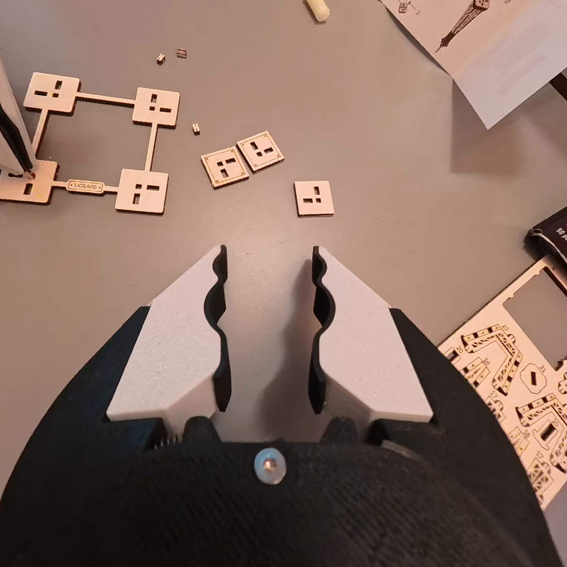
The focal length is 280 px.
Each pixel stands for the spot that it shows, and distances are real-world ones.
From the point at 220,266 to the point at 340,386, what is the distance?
7.2 centimetres

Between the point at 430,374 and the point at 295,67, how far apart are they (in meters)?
0.217

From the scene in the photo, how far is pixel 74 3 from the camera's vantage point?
0.172 meters

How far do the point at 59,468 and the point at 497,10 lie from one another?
0.321 metres

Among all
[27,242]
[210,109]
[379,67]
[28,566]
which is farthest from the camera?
[379,67]

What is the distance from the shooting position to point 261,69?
0.616 ft

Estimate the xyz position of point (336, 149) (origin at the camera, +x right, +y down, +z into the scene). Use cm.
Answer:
(3.5, -9.0, 18.4)

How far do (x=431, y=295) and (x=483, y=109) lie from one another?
0.126 m

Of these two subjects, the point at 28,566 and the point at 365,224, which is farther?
the point at 365,224

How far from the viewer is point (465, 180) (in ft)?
0.651

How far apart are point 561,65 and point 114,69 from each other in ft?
0.830

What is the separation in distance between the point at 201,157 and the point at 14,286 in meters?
0.119

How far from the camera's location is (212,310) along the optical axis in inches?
3.88

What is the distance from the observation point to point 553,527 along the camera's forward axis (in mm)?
154

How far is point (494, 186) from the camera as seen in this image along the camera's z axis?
7.95 inches

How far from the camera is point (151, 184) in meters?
0.152

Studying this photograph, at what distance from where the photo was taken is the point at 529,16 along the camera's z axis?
0.579 ft

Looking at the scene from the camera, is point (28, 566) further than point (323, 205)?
No

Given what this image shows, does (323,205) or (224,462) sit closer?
(224,462)

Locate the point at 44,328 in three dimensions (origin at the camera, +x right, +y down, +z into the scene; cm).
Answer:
(-11.6, 2.2, 12.9)

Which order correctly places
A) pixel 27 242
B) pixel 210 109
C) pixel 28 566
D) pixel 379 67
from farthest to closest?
pixel 379 67 → pixel 210 109 → pixel 27 242 → pixel 28 566

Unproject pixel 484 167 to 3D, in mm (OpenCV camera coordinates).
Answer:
(144, -84, 204)

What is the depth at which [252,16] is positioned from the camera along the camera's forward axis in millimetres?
198
